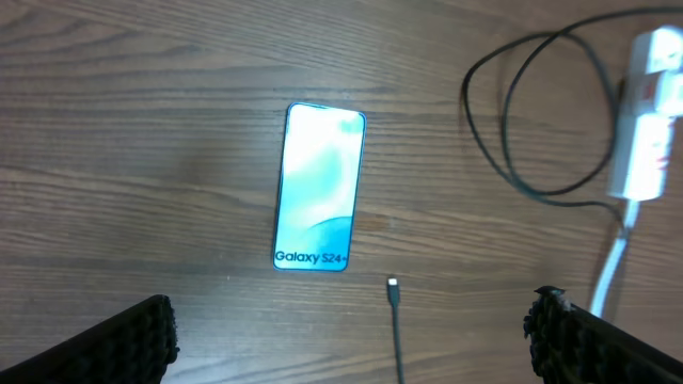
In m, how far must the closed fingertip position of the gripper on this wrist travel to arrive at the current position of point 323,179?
0.241

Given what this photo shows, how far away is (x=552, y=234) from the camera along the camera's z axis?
1.408 feet

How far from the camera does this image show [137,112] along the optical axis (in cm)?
28.8

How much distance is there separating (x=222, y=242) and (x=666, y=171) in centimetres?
58.4

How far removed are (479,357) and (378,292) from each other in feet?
0.549

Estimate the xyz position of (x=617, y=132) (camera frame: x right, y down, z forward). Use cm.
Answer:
(34.9, -7.6, 43.5)

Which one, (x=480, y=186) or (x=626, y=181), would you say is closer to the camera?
(x=480, y=186)

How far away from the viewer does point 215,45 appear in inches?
11.77

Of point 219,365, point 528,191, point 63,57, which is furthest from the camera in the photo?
point 528,191

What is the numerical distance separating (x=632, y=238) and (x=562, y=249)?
122 mm

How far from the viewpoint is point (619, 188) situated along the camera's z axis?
43.1cm

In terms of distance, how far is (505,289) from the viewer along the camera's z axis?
0.419m

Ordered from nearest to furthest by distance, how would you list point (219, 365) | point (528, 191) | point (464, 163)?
point (219, 365)
point (464, 163)
point (528, 191)

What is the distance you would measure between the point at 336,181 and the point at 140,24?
0.212m

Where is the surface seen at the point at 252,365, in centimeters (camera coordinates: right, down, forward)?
(-8.9, 17.1, 34.1)

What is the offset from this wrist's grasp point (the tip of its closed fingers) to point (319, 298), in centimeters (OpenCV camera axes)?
(-2.2, 7.4, 25.7)

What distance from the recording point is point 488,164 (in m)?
0.391

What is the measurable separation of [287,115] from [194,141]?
85 millimetres

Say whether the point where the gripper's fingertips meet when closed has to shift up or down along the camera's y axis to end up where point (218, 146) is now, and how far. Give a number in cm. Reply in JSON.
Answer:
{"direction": "up", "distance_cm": 7.5}

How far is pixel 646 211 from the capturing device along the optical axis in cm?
47.3

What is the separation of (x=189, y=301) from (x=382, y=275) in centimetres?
19.1

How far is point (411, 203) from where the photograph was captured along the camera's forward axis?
0.369 metres

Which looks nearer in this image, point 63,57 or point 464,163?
point 63,57

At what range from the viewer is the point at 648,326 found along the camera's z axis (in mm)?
500

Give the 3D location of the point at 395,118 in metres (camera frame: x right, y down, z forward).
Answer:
(0.054, -0.075, 0.353)

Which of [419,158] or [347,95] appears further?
[419,158]

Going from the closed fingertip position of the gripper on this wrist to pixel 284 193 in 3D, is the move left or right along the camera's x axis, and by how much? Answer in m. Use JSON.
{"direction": "left", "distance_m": 0.053}
